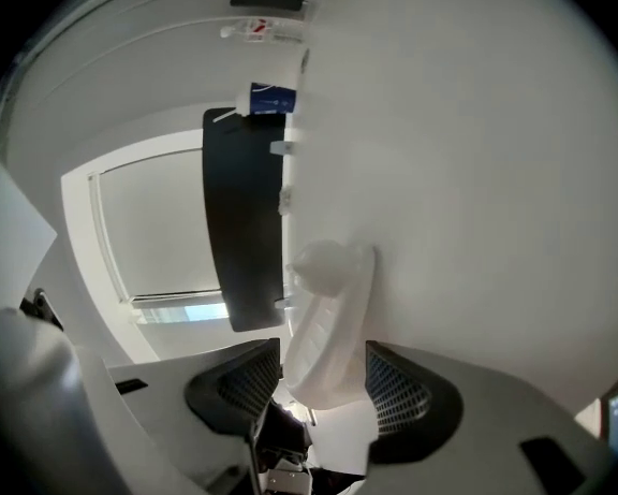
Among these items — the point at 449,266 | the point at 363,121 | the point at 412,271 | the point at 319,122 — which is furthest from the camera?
the point at 319,122

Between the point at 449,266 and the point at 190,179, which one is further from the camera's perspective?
the point at 190,179

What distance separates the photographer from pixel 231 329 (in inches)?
32.15

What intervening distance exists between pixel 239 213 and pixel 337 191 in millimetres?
377

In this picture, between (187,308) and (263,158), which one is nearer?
(263,158)

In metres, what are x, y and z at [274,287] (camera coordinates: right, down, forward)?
(-0.132, 0.148, 0.594)

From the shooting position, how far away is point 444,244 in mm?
68

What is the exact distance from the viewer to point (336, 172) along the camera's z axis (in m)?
0.182

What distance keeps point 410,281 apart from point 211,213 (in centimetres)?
51.5

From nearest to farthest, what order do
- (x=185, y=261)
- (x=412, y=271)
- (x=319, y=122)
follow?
(x=412, y=271) → (x=319, y=122) → (x=185, y=261)

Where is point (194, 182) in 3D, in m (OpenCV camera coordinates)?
(-0.499, -0.288, 0.612)

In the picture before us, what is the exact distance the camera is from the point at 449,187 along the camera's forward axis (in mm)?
63

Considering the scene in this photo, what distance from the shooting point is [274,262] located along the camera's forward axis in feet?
1.833

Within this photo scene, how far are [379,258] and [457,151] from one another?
8.8cm

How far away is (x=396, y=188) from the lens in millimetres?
98

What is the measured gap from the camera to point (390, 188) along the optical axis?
0.104 metres

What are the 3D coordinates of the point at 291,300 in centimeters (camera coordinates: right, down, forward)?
(-6.6, 19.0, 56.8)

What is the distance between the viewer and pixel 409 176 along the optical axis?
0.284 feet

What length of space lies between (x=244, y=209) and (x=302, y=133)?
270mm

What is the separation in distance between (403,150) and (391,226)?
0.052 m

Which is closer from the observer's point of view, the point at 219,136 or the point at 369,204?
the point at 369,204

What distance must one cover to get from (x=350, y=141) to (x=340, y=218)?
83 millimetres

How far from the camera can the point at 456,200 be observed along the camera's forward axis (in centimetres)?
6.0
